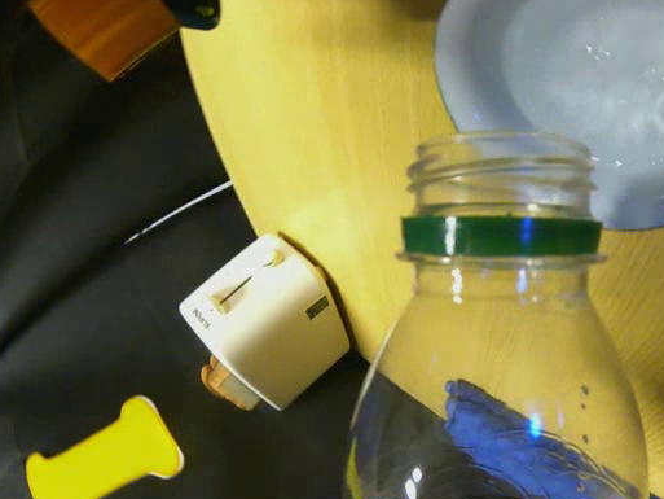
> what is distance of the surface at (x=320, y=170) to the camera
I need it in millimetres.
330 millimeters or so.
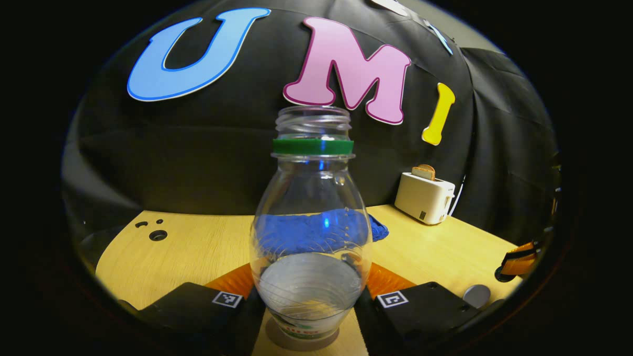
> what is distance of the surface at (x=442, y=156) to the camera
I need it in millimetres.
582 millimeters or so.
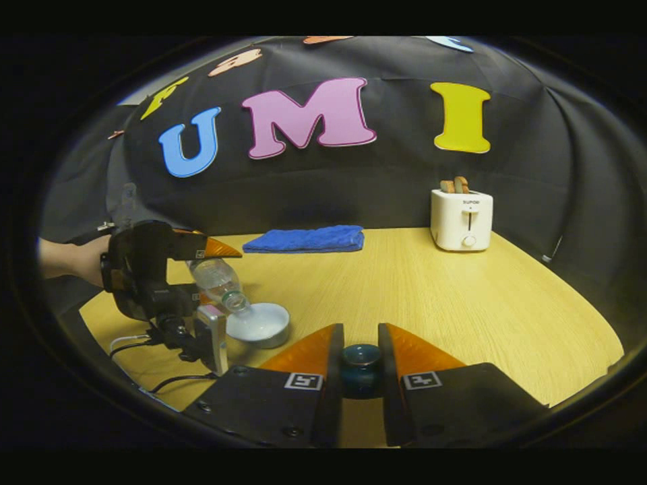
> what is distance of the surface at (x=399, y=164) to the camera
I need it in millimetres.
502 millimeters or so.
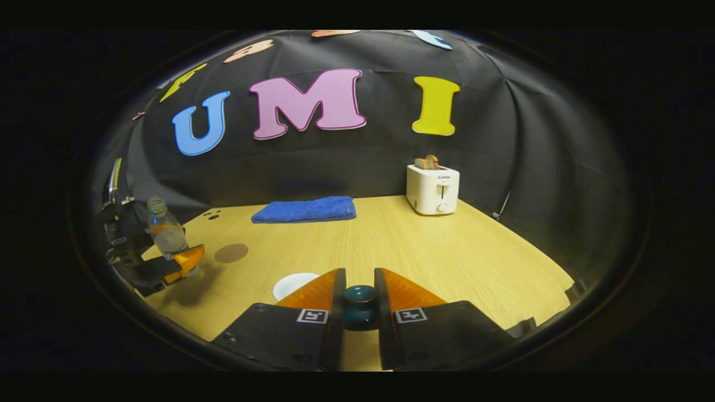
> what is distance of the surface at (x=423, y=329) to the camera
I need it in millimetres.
51 millimeters or so.
